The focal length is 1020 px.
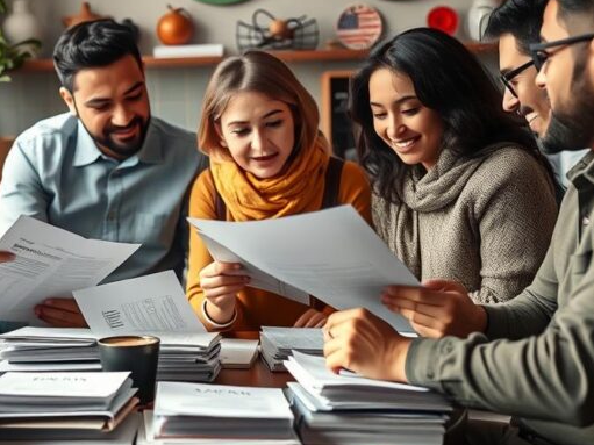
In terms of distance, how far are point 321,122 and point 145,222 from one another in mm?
2061

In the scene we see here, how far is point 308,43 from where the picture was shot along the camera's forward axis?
4.68 metres

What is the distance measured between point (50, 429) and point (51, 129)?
5.59 feet

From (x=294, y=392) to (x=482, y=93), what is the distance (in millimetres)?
1128

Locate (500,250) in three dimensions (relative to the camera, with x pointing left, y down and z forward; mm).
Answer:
(-409, 56, 2134)

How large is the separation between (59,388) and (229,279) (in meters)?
0.64

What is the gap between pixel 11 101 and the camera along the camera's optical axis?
471cm

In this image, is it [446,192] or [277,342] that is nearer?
[277,342]

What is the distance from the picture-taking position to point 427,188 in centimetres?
227

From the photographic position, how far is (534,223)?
2.14 meters

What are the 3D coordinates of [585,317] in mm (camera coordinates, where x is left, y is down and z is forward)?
(-333, 110, 1240)

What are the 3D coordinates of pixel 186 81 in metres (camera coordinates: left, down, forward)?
(0.52, -0.66, 4.75)

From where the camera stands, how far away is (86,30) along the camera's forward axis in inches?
103

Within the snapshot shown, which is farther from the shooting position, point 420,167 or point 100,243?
point 420,167

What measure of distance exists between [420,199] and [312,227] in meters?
0.86

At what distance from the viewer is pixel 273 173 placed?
234 centimetres

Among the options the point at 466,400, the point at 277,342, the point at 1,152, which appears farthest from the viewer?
the point at 1,152

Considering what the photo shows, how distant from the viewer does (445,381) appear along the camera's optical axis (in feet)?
4.27

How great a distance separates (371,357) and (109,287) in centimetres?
59

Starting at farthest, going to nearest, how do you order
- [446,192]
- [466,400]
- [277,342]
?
1. [446,192]
2. [277,342]
3. [466,400]

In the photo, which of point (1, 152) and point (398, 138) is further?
point (1, 152)

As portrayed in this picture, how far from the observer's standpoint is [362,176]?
8.00ft

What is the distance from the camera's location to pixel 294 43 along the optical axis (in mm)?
4599
